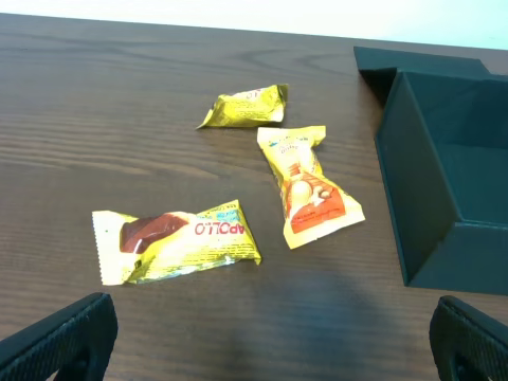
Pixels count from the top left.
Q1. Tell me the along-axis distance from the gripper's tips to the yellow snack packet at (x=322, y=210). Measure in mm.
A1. 169 mm.

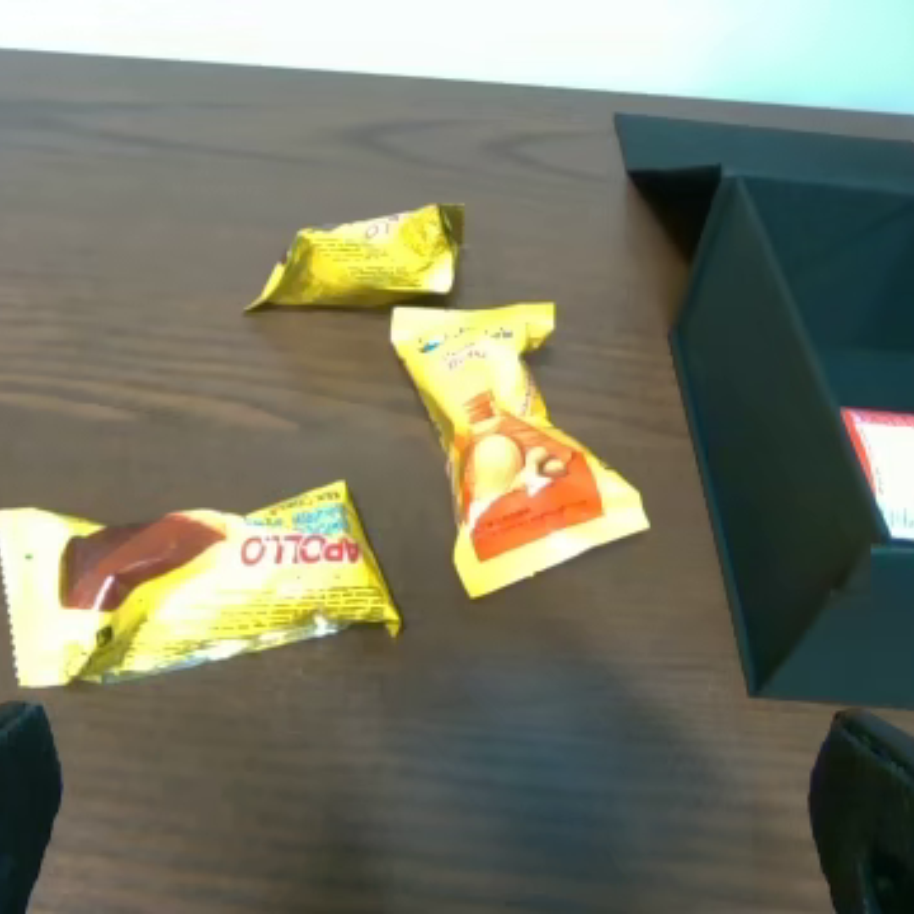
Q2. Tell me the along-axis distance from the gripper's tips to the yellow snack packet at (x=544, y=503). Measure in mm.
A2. 169 mm.

